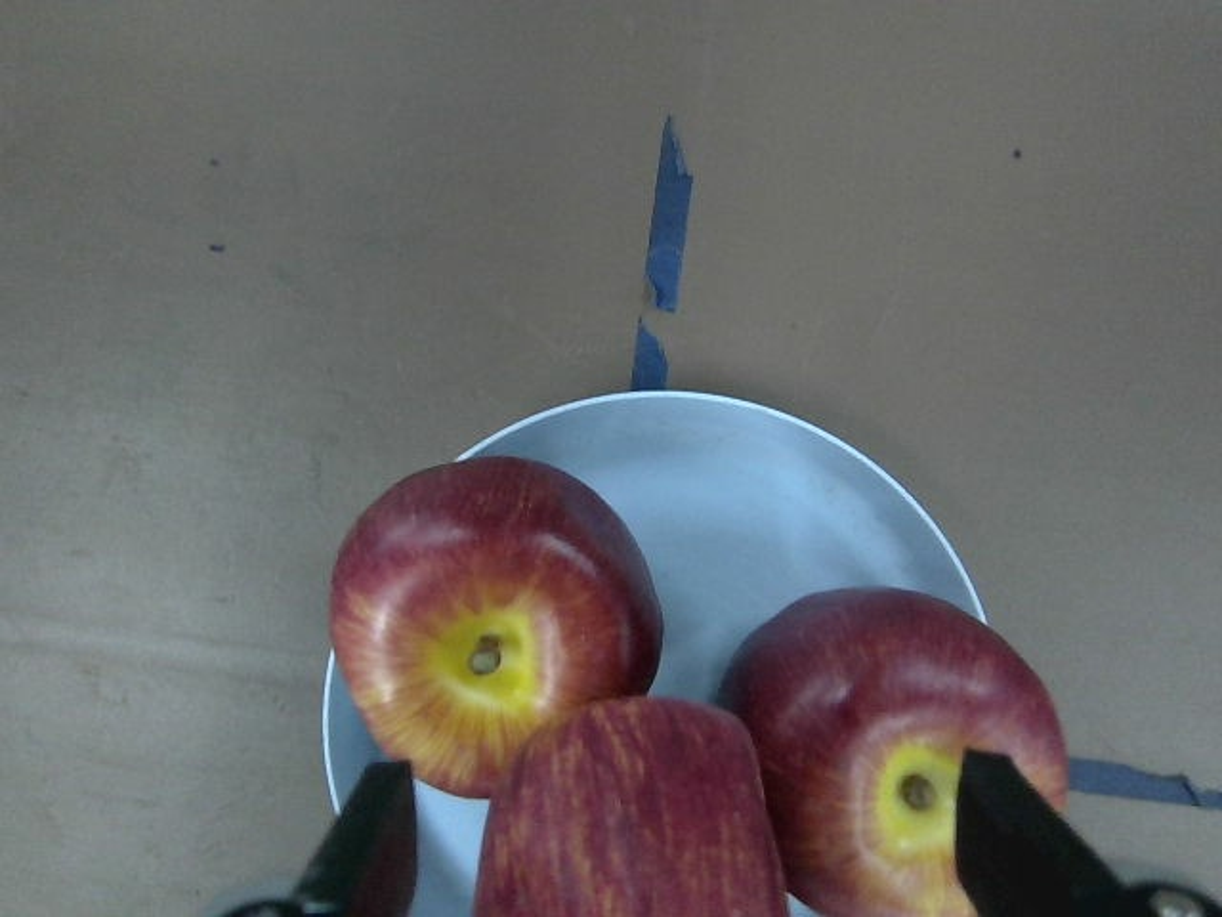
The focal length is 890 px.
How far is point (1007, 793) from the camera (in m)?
0.129
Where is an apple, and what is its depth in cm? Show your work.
Position in the image: (493, 600)
Edges: (353, 697), (621, 520)
Apparent size = √((621 − 353)² + (697 − 520)²) = 321 px
True size ≈ 6.9 cm
Depth = focal length × true size / apparent size = 890 × 6.9 / 321 = 19.1 cm
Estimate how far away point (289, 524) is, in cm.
25.8
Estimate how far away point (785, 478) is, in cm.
24.3
